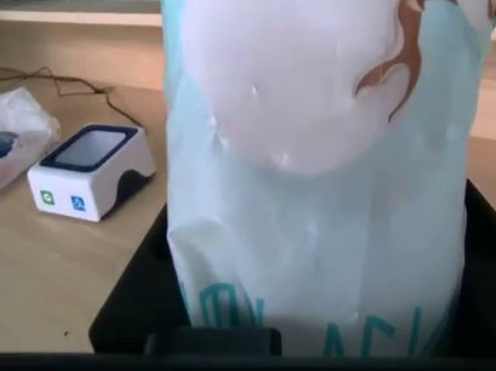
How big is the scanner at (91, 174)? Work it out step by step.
Actual size ≈ 14.0 cm
Opposite edges: (43, 212), (144, 133)
Size in pixels = √((144 - 43)² + (212 - 133)²) = 128 px
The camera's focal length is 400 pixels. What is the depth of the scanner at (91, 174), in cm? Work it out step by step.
Distance from the camera = focal length · actual size / size in pixels = 400 · 14.0 / 128 = 43.8 cm
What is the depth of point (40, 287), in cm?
35.5
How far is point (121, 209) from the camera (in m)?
0.45
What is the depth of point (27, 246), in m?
0.40
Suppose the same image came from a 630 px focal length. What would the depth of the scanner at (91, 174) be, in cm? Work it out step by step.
Distance from the camera = focal length · actual size / size in pixels = 630 · 14.0 / 128 = 68.9 cm
